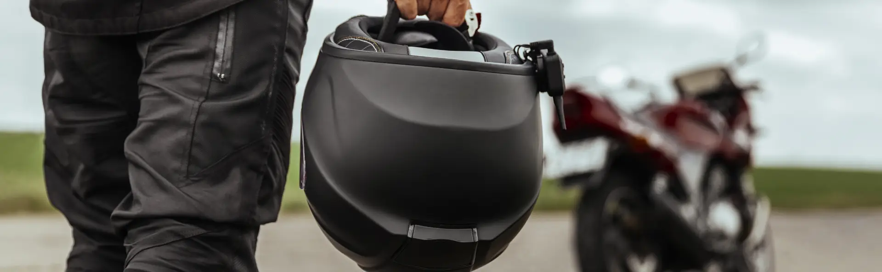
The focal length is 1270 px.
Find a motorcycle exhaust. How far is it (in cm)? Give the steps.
Position in the image: (681, 228)
Endpoints: (653, 193), (705, 262)
Span in the image = √((705 - 653)² + (262 - 193)²) = 86 px
Real span ≈ 34.0 cm
Depth = focal length · real span / span in the image = 1270 · 34.0 / 86 = 502.1 cm
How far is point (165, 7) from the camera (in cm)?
270.0
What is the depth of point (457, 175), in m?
2.671
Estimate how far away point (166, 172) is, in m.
2.691
